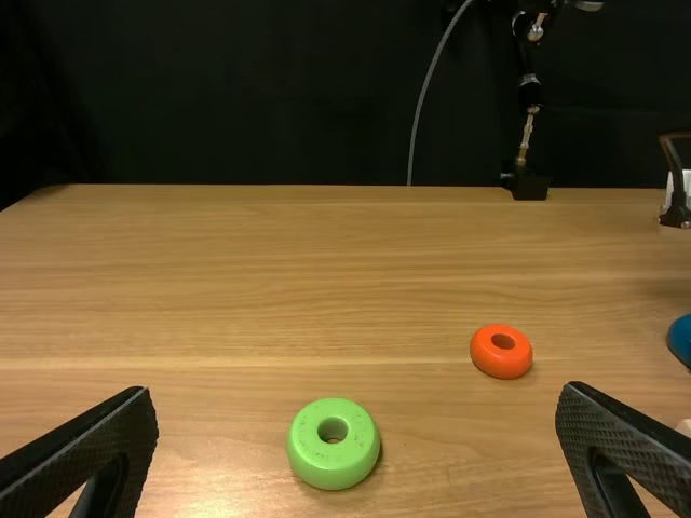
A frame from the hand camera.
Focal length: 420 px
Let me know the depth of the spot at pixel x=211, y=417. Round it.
Roughly 10 inches.
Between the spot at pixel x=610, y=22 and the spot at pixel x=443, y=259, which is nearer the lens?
The spot at pixel x=443, y=259 is the nearer one.
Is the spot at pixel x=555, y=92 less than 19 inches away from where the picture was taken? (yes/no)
No
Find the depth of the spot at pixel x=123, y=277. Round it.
Looks like 16 inches.
